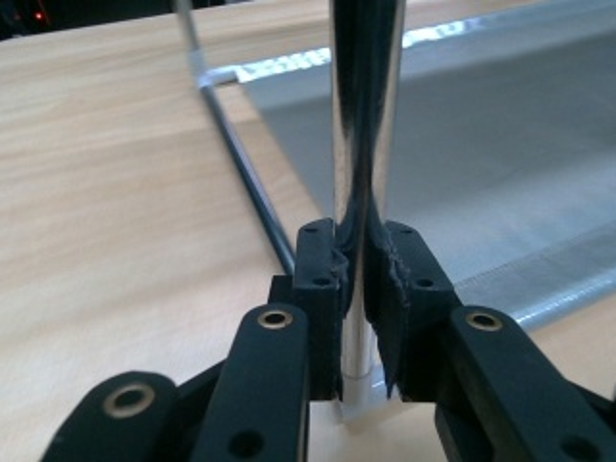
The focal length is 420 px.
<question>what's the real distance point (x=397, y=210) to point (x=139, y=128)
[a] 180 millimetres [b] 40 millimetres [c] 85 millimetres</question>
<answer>a</answer>
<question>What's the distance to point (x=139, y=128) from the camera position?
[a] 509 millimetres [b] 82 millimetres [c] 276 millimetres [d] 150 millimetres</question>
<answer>c</answer>
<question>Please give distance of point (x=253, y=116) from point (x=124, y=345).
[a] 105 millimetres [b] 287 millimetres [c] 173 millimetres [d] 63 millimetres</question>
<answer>c</answer>
